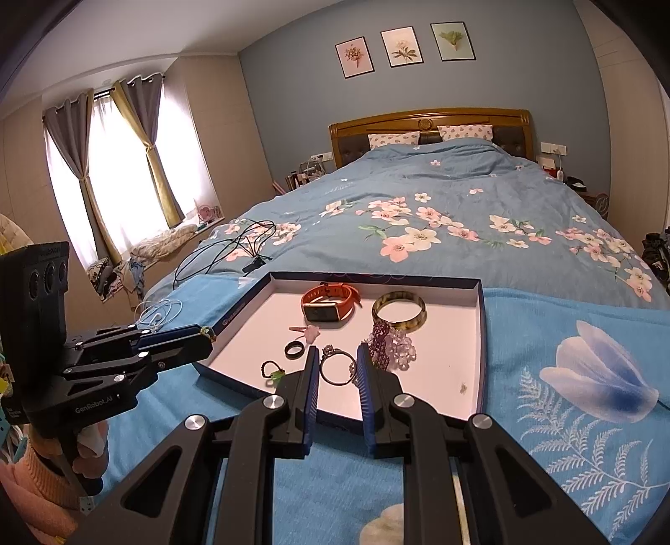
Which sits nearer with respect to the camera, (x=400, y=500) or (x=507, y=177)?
(x=400, y=500)

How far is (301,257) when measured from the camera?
0.601 m

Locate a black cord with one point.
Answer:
[272, 372]

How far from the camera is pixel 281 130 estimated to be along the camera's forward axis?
2.376m

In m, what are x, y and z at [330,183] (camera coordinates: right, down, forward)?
(-0.034, -0.627, 1.420)

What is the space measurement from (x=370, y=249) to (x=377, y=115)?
2008mm

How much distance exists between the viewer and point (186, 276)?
85.2 cm

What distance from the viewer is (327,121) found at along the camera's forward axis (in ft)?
6.957

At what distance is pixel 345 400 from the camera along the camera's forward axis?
0.211 m

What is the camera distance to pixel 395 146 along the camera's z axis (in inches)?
68.38

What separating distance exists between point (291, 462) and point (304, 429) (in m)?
0.138

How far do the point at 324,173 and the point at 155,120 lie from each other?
1.891m

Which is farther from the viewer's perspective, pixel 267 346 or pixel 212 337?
pixel 267 346

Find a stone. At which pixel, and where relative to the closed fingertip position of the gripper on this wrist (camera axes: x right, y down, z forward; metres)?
(337,369), offset (0.000, 0.041, 0.114)

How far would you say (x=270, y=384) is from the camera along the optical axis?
242 millimetres

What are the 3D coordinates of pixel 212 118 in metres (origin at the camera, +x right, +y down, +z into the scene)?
(-1.243, -1.729, 1.943)

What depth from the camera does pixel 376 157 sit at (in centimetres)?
174.0

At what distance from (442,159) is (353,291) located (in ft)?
5.129

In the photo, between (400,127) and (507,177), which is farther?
(400,127)
